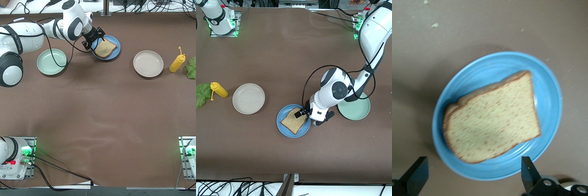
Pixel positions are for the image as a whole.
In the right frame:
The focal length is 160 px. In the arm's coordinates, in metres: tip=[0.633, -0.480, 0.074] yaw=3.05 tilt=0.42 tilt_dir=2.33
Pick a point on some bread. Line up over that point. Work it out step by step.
Bread: pixel (492, 118)
Where the gripper would land: (464, 131)
Error right in the picture ≈ 0.040 m
Error up in the picture ≈ 0.014 m
Picture right, in the arm's axes = (cos(yaw), sin(yaw)) = (cos(3.05), sin(3.05)) = (-0.996, 0.091)
Picture up, in the arm's axes = (-sin(yaw), cos(yaw)) = (-0.091, -0.996)
Move = error right × picture right + error up × picture up = 0.040 × (-0.996, 0.091) + 0.014 × (-0.091, -0.996) = (-0.041, -0.010) m
Target = tip + move = (0.633, -0.480) + (-0.041, -0.010) = (0.592, -0.490) m
Length of the move = √((-0.041)² + (-0.010)²) = 0.042 m
Lined up to begin with (within 0.02 m)? 0.042 ≥ 0.02, so no
